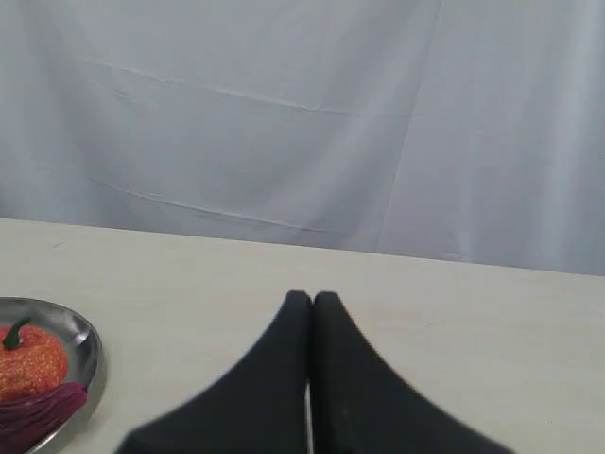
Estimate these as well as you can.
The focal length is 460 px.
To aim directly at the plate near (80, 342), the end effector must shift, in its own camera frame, down.
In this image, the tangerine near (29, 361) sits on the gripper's left.
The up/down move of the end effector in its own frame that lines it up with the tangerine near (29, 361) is 16.4 cm down.
